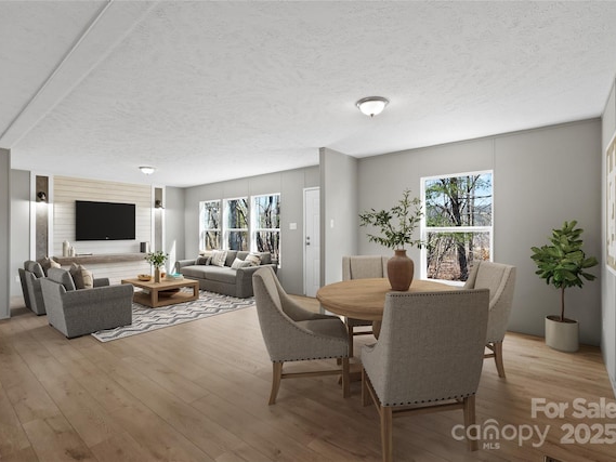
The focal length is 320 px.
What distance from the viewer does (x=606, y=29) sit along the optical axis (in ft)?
6.60

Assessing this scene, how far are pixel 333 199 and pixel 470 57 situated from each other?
8.84 ft

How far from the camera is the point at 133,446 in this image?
1.83 meters

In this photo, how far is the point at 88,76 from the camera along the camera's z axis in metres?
2.42

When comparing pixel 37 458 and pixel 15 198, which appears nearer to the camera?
pixel 37 458

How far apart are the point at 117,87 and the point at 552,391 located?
417cm

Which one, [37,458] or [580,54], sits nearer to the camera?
[37,458]

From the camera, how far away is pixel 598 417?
7.27 feet

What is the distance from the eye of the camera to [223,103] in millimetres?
2991

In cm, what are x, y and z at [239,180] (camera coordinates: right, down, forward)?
(-154, -114, 726)

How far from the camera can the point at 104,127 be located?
3570mm

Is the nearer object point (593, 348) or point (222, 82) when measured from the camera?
point (222, 82)

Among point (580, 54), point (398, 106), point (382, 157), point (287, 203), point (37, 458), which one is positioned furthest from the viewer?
point (287, 203)

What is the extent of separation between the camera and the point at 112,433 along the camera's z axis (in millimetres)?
1937

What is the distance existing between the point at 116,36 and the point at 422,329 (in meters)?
2.38

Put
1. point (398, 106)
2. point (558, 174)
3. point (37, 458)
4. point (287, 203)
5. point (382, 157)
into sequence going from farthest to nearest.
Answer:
point (287, 203)
point (382, 157)
point (558, 174)
point (398, 106)
point (37, 458)

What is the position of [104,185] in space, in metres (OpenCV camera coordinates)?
(-4.56, -1.01, 7.10)

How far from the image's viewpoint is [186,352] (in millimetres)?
3259

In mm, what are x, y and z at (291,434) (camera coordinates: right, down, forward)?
(-101, 1234, 1967)

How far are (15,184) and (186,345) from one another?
527cm

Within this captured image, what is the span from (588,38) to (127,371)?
4168 millimetres

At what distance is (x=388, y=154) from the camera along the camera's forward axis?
501 centimetres

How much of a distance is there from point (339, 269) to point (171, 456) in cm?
341
